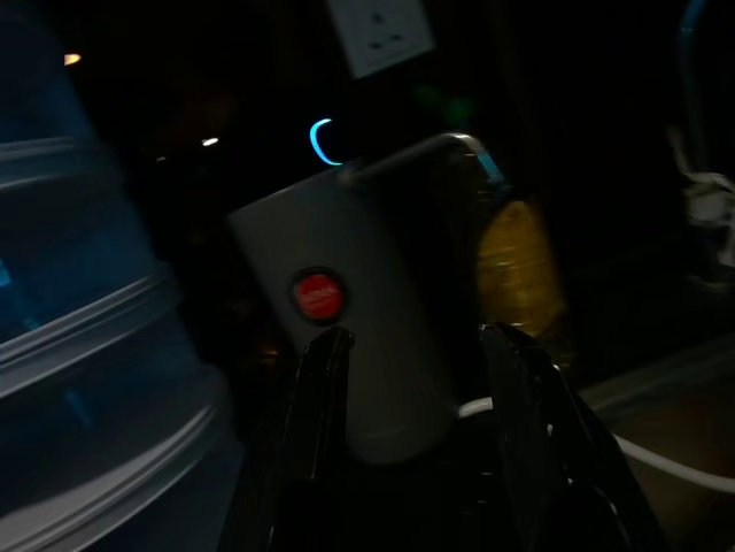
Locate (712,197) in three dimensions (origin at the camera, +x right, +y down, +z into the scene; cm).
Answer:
(30.4, -6.8, 42.8)

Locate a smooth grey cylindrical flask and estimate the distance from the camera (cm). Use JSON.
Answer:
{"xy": [391, 345], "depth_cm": 36.5}

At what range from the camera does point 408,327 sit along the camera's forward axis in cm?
37.3

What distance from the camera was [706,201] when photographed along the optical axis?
0.433 meters

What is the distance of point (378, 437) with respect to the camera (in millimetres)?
381

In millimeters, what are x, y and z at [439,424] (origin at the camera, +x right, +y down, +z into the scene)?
(50, 127, 390)

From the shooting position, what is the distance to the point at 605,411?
1.315 ft

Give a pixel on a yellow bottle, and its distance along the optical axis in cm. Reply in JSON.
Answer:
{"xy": [518, 270], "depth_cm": 43.1}

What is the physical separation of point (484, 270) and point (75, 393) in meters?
0.382

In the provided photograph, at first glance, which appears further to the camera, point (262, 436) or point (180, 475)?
point (180, 475)

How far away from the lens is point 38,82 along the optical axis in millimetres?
371

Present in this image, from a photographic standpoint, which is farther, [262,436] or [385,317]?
[385,317]

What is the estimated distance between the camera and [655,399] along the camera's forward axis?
0.405m

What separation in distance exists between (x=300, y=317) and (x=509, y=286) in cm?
19.8

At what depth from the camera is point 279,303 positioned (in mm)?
362

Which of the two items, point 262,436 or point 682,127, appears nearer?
point 262,436

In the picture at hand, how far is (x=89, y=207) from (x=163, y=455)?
0.210 metres

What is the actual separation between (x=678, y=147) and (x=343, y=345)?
473mm

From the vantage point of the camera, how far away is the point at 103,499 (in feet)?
0.896
